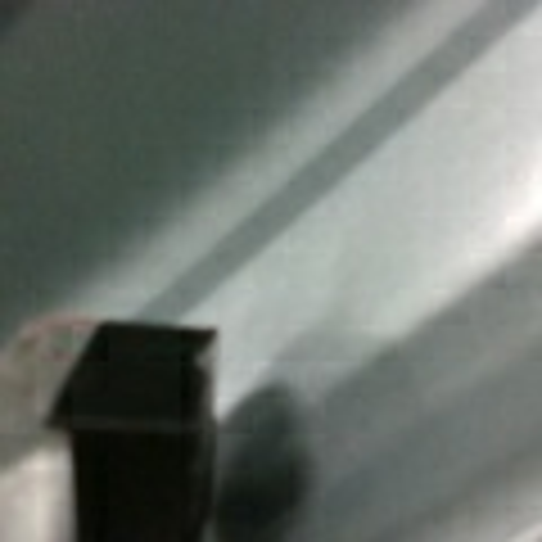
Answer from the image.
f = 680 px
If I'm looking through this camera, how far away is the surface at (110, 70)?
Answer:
~11.1 cm.
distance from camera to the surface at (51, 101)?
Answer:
~11.3 cm.
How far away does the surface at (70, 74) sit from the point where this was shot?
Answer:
~11.3 cm.
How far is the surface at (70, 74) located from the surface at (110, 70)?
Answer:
~0.7 cm.
